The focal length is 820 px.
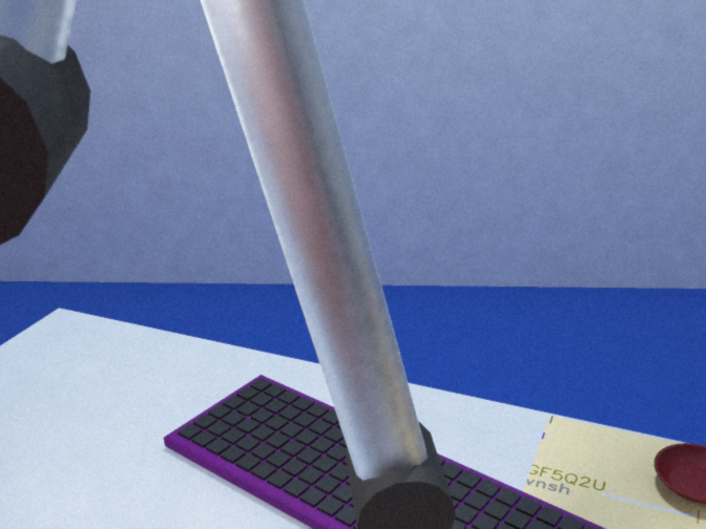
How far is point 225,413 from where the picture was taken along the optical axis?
0.80 metres

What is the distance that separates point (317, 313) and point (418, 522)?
149 millimetres

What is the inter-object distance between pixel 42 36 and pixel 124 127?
2.69 m

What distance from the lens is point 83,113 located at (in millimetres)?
264

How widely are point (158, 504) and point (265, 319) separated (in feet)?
6.84

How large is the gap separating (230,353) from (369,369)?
50.6 cm

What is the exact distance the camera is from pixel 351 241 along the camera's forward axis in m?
0.42

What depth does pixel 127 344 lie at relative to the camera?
951 millimetres

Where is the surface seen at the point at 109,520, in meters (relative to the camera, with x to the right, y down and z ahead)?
(-0.203, 0.214, 0.695)

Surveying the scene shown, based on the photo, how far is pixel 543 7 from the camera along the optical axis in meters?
2.53

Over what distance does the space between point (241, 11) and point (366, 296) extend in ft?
0.51

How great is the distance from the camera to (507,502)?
2.206 feet

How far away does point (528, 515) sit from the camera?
66.1cm

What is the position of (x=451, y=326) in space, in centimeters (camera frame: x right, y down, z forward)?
(32.8, 20.9, 271.4)

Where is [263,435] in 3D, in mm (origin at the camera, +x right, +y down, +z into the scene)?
(-83, 158, 764)

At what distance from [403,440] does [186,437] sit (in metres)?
0.35

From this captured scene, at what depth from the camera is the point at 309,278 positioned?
1.382 feet

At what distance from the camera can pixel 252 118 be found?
0.39 metres
